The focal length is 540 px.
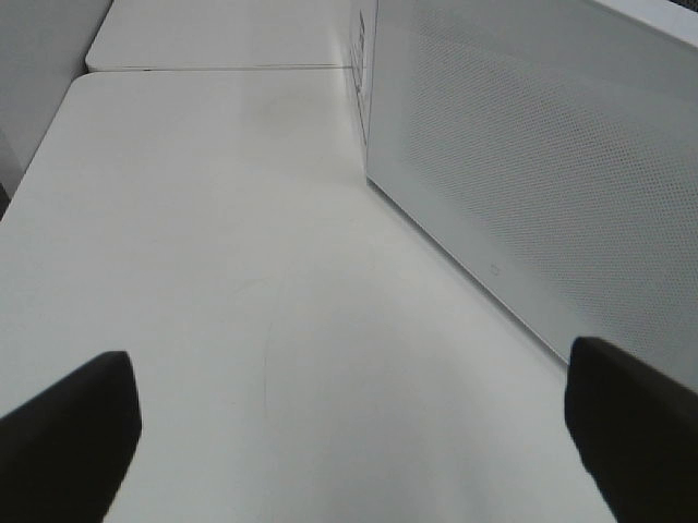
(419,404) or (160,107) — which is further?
(160,107)

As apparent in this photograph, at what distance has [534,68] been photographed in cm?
31.7

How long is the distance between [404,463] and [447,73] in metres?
0.27

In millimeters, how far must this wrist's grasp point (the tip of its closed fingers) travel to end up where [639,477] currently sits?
58

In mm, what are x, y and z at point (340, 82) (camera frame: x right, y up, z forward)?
(-8, 195, 677)

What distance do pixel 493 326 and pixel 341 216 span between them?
0.17m

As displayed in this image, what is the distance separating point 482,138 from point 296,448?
0.815 ft

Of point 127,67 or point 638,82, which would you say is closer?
point 638,82

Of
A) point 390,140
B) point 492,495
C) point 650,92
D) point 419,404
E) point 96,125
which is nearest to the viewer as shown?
point 650,92

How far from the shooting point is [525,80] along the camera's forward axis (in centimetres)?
32.7

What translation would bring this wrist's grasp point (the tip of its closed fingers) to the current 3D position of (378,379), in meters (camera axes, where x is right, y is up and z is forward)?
(0.024, -0.074, 0.280)

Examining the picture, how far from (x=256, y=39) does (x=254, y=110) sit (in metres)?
0.17

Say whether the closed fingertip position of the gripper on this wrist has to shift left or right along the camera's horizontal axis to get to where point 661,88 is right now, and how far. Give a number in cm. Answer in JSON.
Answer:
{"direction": "right", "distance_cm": 15.0}

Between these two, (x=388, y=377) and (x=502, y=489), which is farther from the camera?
(x=388, y=377)

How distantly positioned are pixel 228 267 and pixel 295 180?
0.417 ft

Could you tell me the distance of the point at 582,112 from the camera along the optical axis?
0.30 meters

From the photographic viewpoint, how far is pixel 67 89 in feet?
2.14

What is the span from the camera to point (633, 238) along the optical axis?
30.8 cm

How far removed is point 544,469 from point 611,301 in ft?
0.40

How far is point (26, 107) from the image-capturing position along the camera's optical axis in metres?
0.56

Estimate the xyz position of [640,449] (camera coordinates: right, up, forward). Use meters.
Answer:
(0.051, -0.037, 0.095)

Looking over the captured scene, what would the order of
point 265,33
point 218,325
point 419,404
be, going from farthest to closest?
1. point 265,33
2. point 218,325
3. point 419,404

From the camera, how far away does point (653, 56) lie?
10.10 inches

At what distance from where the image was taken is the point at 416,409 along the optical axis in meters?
0.39

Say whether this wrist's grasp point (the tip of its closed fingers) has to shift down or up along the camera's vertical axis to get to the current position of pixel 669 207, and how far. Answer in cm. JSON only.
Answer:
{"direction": "up", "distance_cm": 4.7}

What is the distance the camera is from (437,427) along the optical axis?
14.86 inches

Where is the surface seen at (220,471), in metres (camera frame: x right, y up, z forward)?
(-0.082, -0.153, 0.355)
